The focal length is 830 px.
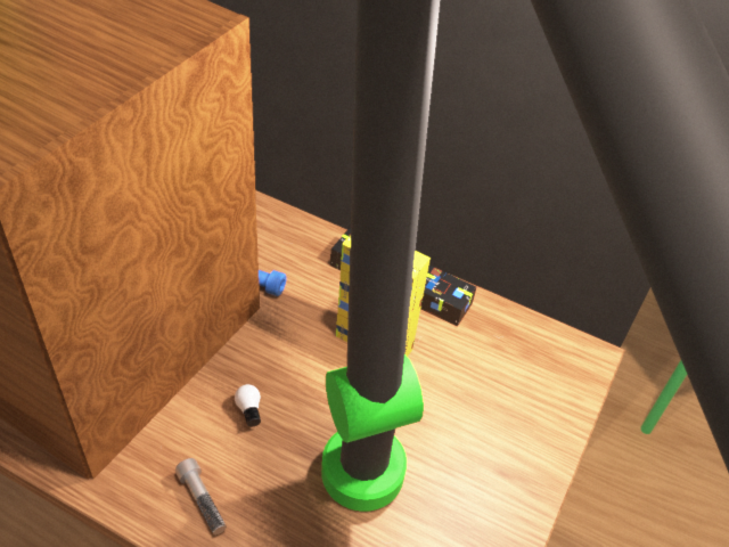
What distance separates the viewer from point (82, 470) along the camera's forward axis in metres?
0.887

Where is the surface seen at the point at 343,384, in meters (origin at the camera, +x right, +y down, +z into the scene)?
(-0.020, 0.104, 0.776)

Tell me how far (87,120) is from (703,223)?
508mm

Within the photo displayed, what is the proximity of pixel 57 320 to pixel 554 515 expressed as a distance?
55.6 cm

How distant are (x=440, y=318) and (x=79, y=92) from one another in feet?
1.849

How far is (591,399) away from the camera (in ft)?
3.324

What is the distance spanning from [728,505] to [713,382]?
1901 millimetres

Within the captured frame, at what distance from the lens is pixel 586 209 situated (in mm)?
1357

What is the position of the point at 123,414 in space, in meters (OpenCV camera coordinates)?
(-0.258, 0.151, 0.891)

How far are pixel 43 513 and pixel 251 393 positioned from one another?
1.111m

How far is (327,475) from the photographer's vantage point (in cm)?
88.5

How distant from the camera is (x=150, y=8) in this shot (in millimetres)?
761

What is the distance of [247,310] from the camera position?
104.4 cm

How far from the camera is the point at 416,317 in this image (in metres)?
0.985

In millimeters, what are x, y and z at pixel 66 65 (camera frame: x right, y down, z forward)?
(-249, -174, 694)

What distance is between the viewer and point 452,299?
1.059 m

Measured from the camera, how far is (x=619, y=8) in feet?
0.978

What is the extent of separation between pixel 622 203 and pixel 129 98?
0.478m
